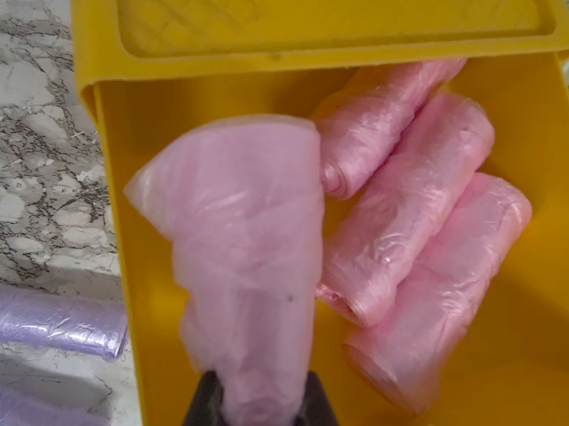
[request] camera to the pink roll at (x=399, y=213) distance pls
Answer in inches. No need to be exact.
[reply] About 6 inches.
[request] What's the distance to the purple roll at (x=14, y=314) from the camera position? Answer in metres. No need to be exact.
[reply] About 0.25 metres.
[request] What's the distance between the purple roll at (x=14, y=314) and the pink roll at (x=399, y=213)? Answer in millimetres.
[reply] About 252 millimetres.
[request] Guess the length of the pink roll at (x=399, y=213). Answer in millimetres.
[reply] About 107 millimetres.
